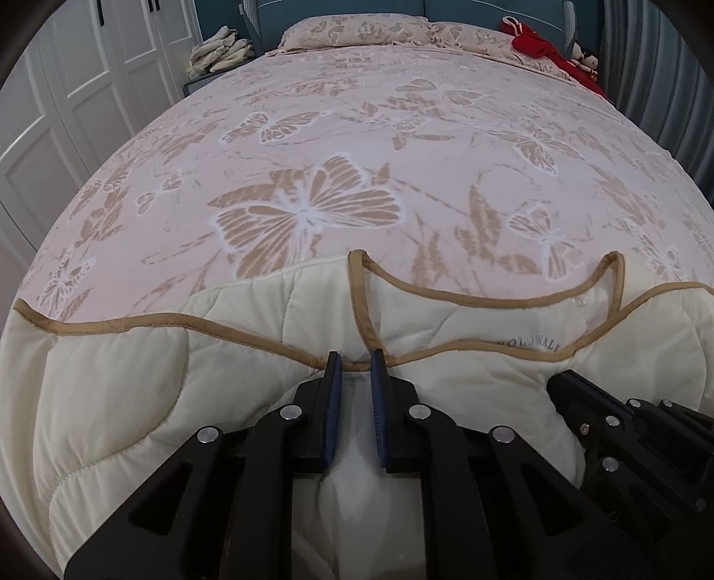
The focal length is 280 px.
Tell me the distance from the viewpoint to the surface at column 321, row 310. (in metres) Estimated at 0.122 metres.
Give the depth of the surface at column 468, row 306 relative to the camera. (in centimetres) Approximately 12.7 centimetres.
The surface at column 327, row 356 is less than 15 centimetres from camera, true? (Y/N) Y
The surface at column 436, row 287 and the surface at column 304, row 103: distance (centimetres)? Around 34.2 centimetres, point to point.
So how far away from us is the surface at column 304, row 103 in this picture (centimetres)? The depth is 32.1 centimetres.
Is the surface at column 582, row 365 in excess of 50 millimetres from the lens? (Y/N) Y
